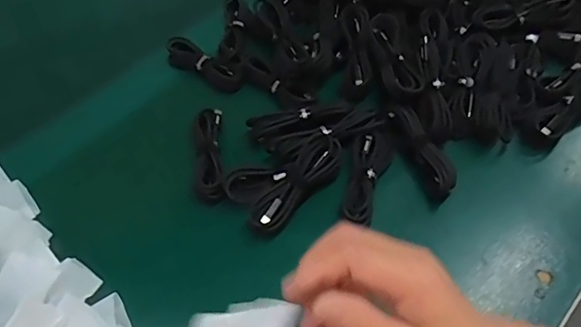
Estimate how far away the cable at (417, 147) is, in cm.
46.7
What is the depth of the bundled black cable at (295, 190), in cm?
45.1
